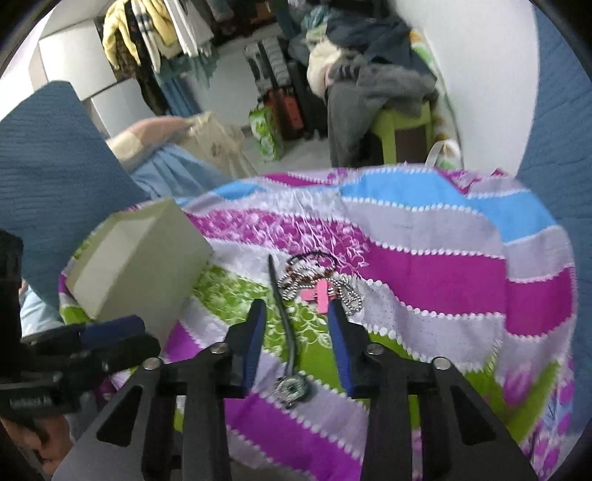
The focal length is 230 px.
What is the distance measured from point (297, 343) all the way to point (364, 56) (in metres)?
0.834

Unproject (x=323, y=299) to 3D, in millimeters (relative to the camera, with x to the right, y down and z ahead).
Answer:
(29, 52, 221)

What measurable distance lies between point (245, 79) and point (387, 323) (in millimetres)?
2363

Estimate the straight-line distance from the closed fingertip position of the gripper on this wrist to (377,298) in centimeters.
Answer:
10.2

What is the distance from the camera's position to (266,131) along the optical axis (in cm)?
130.1

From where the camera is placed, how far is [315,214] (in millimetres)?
295

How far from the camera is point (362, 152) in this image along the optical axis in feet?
2.255

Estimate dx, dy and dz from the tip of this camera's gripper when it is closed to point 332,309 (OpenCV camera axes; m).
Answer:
(0.018, -0.005, -0.019)

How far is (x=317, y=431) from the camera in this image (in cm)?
14.0

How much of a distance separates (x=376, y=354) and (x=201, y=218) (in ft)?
1.235

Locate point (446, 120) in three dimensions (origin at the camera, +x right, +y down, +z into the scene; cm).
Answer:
(49.4, -41.1, 53.2)

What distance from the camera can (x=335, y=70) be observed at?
560 mm

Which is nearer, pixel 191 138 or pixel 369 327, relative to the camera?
pixel 369 327

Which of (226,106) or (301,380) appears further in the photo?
(226,106)

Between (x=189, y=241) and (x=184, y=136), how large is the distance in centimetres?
48.9

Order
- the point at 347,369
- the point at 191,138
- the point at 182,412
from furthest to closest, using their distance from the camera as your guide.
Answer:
the point at 191,138 → the point at 182,412 → the point at 347,369

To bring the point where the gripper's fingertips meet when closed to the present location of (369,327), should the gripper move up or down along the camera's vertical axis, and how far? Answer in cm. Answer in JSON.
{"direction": "down", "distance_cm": 3.6}

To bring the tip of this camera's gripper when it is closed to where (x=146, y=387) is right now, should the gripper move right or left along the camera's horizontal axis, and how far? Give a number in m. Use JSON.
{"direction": "left", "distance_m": 0.050}

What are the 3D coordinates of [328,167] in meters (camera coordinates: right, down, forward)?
(0.194, -0.457, 1.247)

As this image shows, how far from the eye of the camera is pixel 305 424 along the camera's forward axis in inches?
5.81

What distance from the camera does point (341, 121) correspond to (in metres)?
0.607

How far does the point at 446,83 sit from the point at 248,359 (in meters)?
0.918

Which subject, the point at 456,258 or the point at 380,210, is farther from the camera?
the point at 380,210

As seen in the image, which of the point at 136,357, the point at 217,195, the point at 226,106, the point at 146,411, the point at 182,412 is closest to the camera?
the point at 146,411

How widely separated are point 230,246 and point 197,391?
11.00 inches

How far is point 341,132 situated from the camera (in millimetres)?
630

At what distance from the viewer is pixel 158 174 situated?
0.504 meters
